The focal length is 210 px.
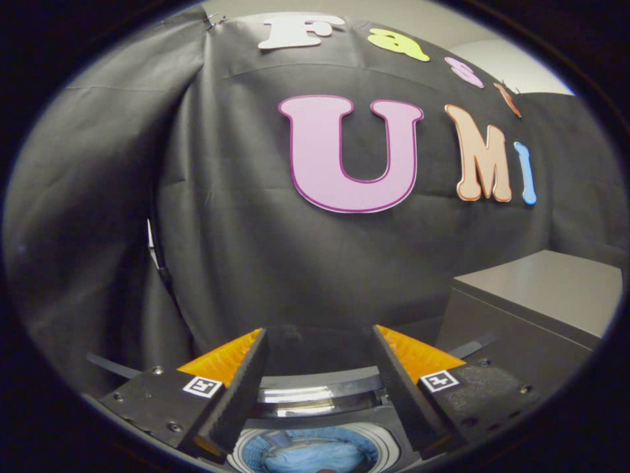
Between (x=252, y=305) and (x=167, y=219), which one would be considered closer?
(x=167, y=219)

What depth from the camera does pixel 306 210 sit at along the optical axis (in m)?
0.418

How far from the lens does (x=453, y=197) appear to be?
431 mm

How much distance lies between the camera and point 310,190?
1.345 feet

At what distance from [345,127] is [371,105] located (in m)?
0.092

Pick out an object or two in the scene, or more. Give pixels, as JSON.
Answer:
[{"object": "grey box-like cabinet", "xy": [540, 289]}]

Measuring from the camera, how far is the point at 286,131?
1.270 ft

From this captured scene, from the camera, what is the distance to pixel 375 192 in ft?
1.366

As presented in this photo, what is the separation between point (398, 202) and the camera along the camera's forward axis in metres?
0.423

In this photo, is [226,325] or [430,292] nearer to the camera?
[226,325]

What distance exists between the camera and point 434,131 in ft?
1.278

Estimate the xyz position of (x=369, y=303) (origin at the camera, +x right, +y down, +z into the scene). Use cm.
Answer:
(12.6, 17.8, 46.2)

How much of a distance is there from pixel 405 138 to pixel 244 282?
0.487 meters

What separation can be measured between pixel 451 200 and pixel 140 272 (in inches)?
26.32

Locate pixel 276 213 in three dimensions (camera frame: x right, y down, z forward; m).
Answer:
(-0.075, -0.052, 0.413)

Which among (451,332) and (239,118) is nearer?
(451,332)

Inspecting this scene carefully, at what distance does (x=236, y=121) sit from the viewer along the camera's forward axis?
372 mm

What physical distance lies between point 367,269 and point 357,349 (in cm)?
26.2
